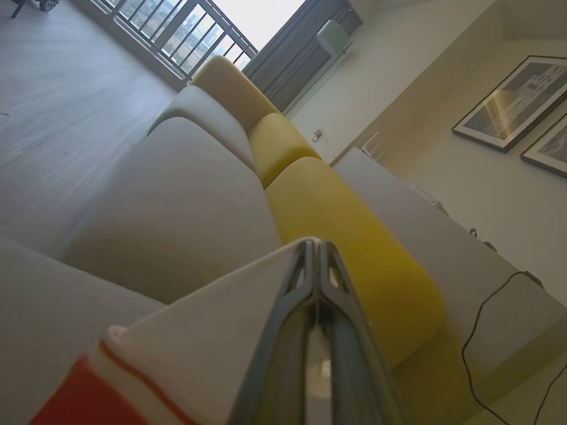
1. Please identify which of the spot at (391, 192) and the spot at (15, 214) is nearest the camera.
the spot at (15, 214)
2. Please identify which of the spot at (2, 386) and the spot at (469, 111) is nearest the camera.
the spot at (2, 386)
3. Please identify which of the spot at (380, 103) and the spot at (210, 197) is nearest the camera.
the spot at (210, 197)
4. Measure the straight-line distance from the spot at (380, 103) to the spot at (391, 192).
about 0.85 metres
